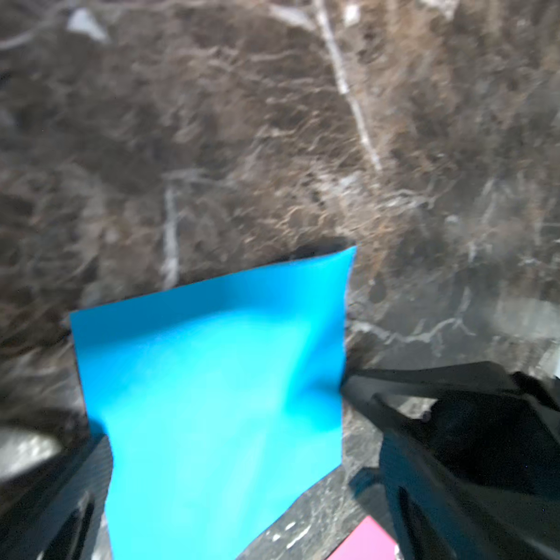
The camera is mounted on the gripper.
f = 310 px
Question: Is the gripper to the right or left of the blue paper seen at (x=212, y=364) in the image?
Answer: right

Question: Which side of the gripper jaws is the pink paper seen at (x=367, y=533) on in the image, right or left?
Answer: right

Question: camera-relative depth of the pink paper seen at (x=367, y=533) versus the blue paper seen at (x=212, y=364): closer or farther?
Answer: farther

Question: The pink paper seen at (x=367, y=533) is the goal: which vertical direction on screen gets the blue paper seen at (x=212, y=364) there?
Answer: down

